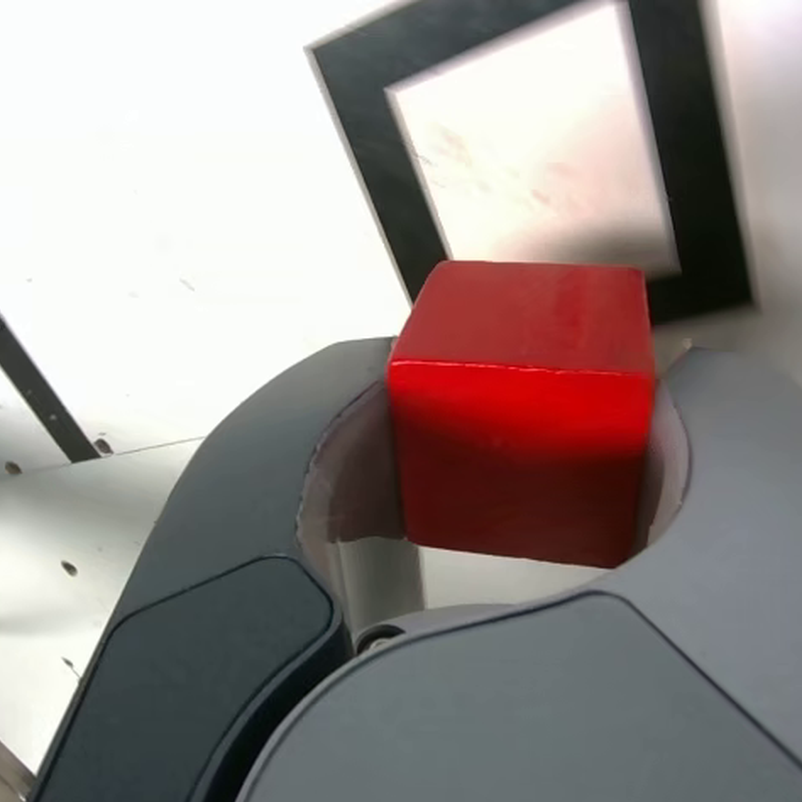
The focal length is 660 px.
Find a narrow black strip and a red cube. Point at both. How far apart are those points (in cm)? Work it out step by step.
Narrow black strip: pixel (10, 364), depth ≈ 28.0 cm
Red cube: pixel (521, 364), depth ≈ 9.5 cm
Offset across the image ≈ 18.6 cm
Depth offset = 28.0 - 9.5 = 18.5 cm
Total distance = √(offset across the image² + depth offset²) = √(18.6² + 18.5²) = 26.2 cm
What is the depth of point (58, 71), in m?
0.203
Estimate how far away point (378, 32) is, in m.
0.173
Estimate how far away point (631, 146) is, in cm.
17.1
